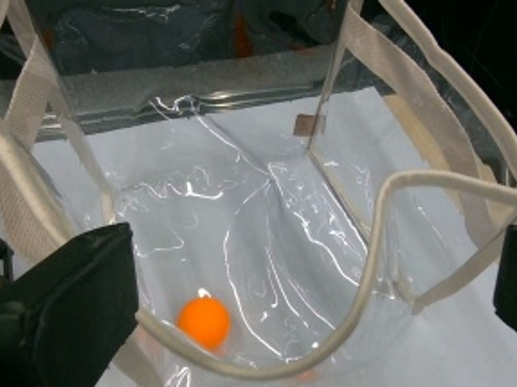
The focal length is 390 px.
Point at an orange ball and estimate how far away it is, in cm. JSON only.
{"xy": [204, 315], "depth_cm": 28.8}
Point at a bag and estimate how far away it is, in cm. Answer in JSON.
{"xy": [303, 188], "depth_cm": 40.6}
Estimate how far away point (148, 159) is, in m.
0.390
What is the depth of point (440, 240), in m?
0.395
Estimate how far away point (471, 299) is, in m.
0.368
